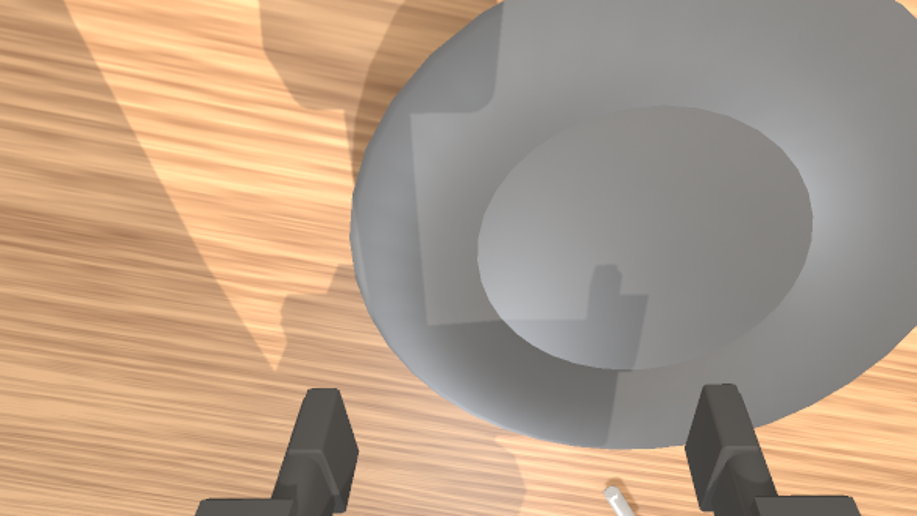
> Euclidean distance, fingertips → the plate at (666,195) in cm? Digits only.
12.9
> Pick whichever of the point at (273,233) and the point at (25,28) is closer to the fingertips.
point at (273,233)
